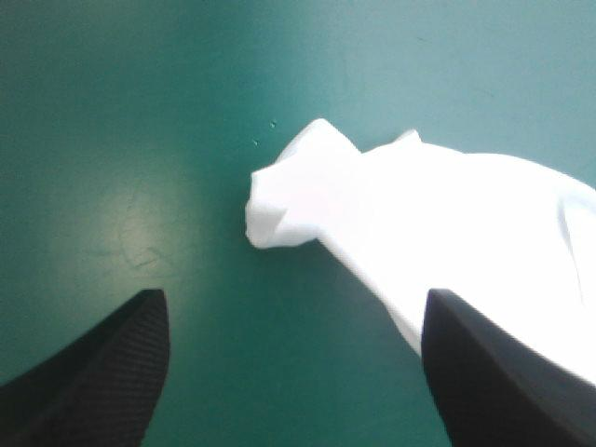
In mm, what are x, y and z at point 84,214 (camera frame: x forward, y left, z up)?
(267, 121, -8)

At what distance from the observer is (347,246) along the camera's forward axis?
23.6 cm

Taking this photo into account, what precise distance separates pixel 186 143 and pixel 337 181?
8.9 cm

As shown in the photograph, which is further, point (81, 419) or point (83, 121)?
point (83, 121)

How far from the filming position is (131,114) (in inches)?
10.35

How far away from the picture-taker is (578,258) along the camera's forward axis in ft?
0.79

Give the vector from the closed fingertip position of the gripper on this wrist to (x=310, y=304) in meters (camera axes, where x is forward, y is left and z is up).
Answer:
(0.140, -0.008, -0.027)

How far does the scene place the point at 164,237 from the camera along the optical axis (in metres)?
0.26

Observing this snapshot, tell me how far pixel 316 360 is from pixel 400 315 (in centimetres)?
5.7

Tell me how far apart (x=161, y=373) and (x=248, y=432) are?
0.567ft

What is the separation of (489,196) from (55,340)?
0.837ft

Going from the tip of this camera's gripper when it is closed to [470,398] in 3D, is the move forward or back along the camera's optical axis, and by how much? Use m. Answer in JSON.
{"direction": "back", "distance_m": 0.028}

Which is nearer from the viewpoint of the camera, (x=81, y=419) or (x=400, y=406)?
(x=81, y=419)

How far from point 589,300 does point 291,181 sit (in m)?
0.17

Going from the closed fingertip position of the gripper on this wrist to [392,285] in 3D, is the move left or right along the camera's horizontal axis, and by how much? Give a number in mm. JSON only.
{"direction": "right", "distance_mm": 50}

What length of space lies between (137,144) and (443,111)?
0.17 metres

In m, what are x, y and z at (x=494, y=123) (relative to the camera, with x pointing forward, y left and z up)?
(0.247, -0.107, 0.041)

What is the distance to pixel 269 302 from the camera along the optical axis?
26.1 centimetres

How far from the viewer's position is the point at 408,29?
9.79 inches

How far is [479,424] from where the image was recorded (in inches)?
3.51

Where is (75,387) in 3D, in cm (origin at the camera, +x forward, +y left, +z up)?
(7.4, 3.5, -3.0)

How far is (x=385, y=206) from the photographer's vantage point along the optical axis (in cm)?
24.3

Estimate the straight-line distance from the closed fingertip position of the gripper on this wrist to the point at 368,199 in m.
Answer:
0.13

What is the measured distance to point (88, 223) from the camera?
0.27 meters

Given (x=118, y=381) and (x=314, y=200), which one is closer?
(x=118, y=381)
